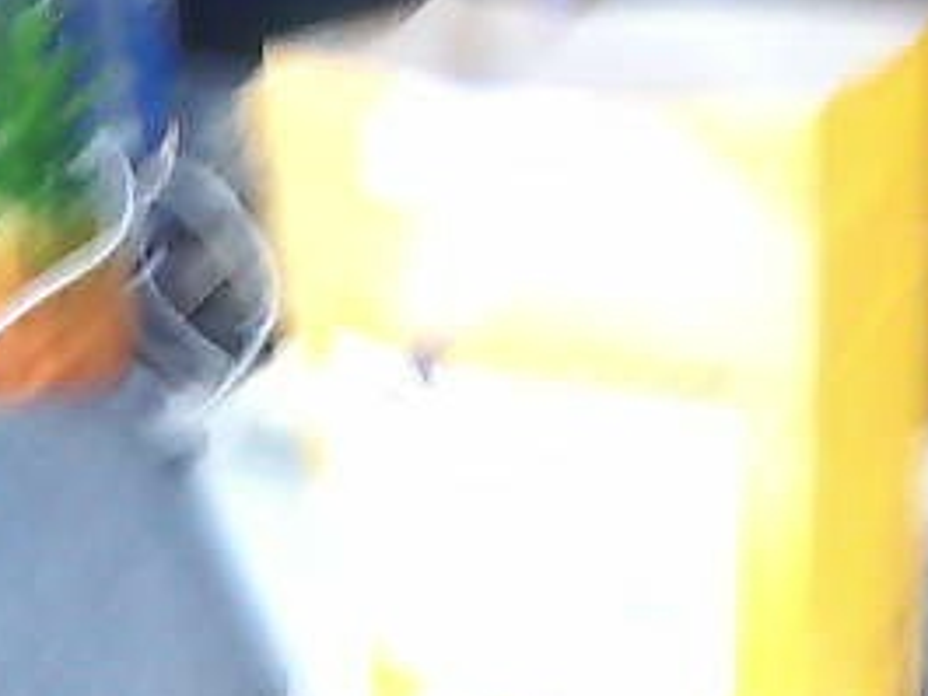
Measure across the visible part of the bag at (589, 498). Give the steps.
Real span ≈ 16.7 cm
Edge pixels: (313, 485), (921, 514)
Span in pixels = √((921 - 313)² + (514 - 485)²) = 609 px
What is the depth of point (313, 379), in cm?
43.9
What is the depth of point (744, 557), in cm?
38.3
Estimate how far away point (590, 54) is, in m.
0.434
